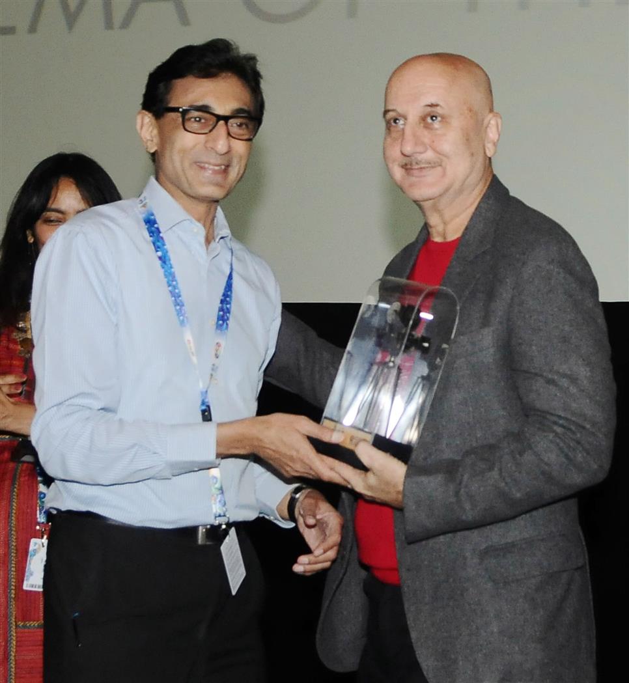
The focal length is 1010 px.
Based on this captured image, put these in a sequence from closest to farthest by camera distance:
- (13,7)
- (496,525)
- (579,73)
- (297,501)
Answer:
(496,525), (297,501), (579,73), (13,7)

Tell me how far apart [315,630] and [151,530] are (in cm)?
227

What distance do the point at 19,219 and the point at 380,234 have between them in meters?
1.32

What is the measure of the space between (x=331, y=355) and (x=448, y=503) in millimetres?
729

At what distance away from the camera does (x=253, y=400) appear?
2154mm

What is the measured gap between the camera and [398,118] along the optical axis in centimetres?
209

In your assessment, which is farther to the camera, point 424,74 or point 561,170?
point 561,170

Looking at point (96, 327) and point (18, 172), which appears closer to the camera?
point (96, 327)

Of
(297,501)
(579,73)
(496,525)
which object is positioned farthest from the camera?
(579,73)

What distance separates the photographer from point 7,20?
4.04 m

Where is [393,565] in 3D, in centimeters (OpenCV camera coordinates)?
(16, 44, 199)

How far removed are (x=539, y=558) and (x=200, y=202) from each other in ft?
3.30

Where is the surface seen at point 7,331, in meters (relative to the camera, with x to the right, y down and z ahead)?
(-0.83, -0.03, 2.75)

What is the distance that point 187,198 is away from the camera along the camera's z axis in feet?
7.07

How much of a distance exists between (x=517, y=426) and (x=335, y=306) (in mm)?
1908

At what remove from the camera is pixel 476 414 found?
184 cm

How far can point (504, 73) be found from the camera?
3416 mm

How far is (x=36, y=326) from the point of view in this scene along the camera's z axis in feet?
6.37

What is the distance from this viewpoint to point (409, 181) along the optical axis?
2061mm

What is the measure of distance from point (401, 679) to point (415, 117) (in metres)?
1.11

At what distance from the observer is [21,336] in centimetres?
274

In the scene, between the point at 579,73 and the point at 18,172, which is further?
the point at 18,172

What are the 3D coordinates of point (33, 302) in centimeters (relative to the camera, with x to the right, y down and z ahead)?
(-54, -8, 196)
